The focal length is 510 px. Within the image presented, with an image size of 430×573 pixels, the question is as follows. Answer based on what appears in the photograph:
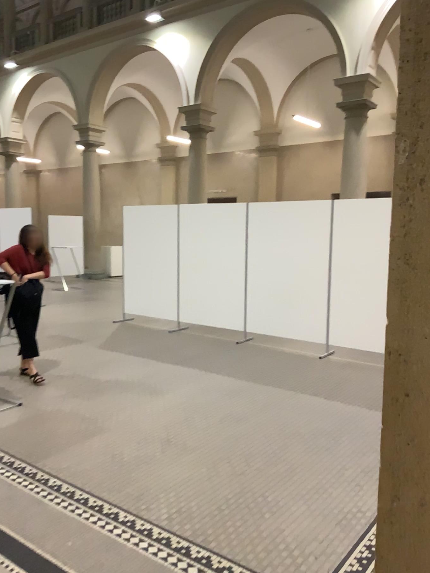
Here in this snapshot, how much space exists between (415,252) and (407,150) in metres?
0.14

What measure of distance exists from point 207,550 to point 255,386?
2.57 m

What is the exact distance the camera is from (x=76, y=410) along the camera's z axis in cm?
431

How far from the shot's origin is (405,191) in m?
0.71

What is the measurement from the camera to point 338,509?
2.83 meters

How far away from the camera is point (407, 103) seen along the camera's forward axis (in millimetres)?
689

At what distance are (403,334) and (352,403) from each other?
4.07m

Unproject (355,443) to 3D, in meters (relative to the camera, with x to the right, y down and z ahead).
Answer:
(1.02, 1.14, 3.71)

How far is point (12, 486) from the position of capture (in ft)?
10.0

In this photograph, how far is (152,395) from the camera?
4660mm

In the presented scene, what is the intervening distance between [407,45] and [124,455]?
327cm

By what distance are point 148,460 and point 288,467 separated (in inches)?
36.6

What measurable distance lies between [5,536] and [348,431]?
8.17 feet

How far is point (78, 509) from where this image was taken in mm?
2805

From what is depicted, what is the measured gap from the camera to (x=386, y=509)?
2.48 feet

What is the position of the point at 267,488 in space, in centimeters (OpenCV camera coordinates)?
(31, 121, 307)

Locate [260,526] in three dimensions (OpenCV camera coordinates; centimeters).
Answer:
(23, 125, 267)

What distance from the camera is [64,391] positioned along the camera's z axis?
4.79 m
